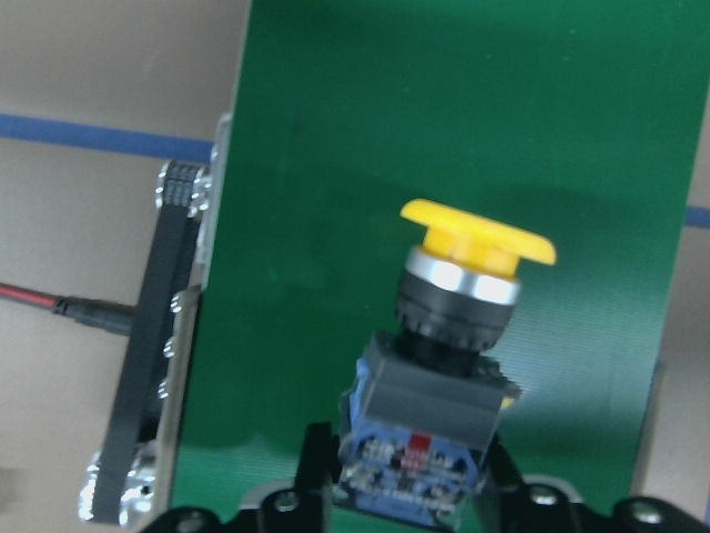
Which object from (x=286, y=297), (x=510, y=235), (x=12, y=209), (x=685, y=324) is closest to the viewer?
(x=510, y=235)

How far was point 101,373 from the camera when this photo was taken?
231mm

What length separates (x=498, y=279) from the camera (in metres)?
0.120

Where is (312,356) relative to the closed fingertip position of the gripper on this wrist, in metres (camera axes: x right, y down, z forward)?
(-0.027, -0.029, 0.005)

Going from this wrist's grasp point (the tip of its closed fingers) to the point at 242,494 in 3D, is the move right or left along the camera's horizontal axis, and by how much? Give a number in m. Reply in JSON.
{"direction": "left", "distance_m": 0.050}

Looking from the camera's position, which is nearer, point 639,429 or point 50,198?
point 639,429

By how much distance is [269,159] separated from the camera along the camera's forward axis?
6.36 inches

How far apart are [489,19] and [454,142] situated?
40mm

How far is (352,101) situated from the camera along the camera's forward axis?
0.532 ft

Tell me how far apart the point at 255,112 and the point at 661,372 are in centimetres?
15.9

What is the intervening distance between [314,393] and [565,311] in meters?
0.086

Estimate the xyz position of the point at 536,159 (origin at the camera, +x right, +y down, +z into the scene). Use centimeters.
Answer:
(5.8, -3.5, 16.6)

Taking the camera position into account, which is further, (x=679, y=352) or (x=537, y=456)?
(x=679, y=352)

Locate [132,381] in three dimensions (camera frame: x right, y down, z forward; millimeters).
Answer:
(-76, 38, 172)

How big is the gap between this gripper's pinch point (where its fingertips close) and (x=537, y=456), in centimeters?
4.5

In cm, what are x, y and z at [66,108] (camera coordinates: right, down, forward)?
(-12.7, -7.0, 22.3)

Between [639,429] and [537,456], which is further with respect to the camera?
[639,429]

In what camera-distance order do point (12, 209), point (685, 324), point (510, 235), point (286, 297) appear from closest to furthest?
point (510, 235) → point (286, 297) → point (12, 209) → point (685, 324)

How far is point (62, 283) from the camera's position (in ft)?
0.745

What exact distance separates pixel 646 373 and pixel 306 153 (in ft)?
0.436

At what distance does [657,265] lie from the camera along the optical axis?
16.9 centimetres

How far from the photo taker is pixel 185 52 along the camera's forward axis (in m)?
0.225

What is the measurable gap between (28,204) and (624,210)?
9.36 inches

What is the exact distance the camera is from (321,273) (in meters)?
0.164

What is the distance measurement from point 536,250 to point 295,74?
0.302 feet

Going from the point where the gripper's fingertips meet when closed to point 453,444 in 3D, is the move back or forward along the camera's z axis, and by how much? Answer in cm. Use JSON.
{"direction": "back", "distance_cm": 3.7}

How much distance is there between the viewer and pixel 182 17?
224 millimetres
